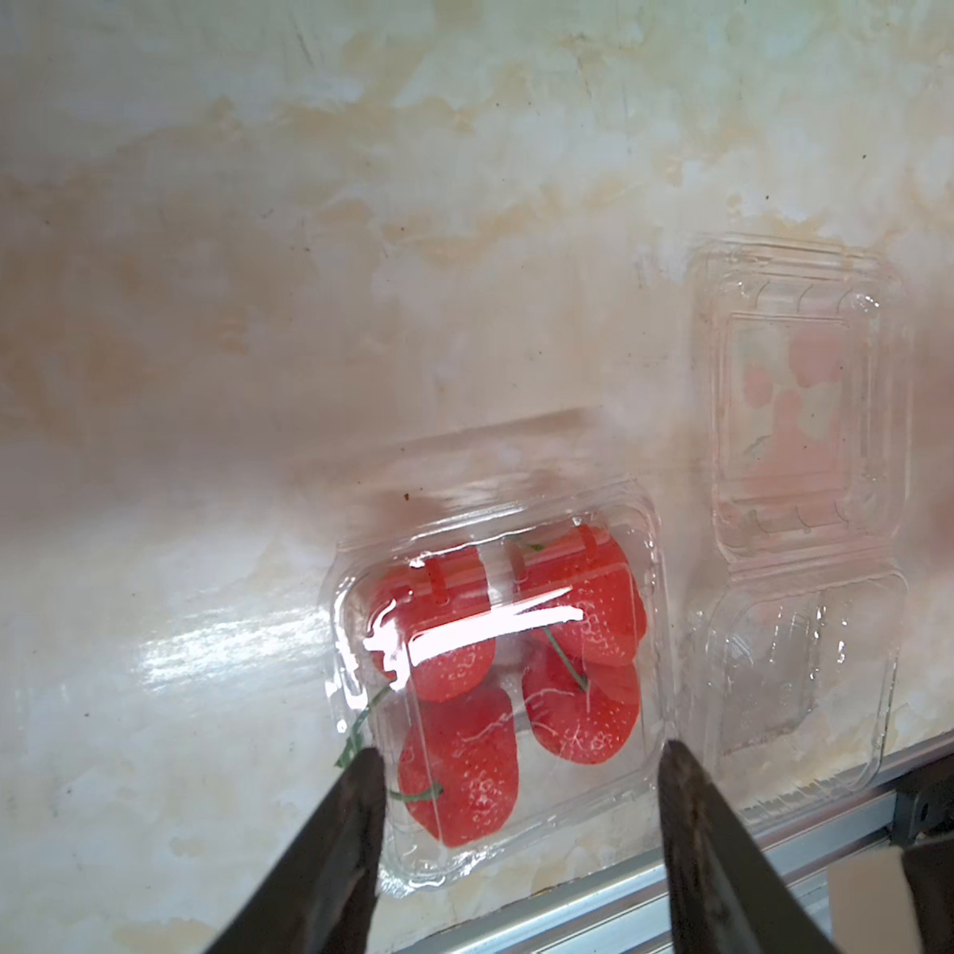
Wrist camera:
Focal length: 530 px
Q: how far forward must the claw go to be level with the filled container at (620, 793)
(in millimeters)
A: 81
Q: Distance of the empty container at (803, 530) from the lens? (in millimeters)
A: 237
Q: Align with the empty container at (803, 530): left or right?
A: right
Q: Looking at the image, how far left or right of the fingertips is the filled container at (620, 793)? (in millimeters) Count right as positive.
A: 44
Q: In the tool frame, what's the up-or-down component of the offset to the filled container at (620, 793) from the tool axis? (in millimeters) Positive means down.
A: 128
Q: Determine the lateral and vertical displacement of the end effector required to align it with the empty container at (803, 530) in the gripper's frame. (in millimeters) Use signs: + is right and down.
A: (128, 42)
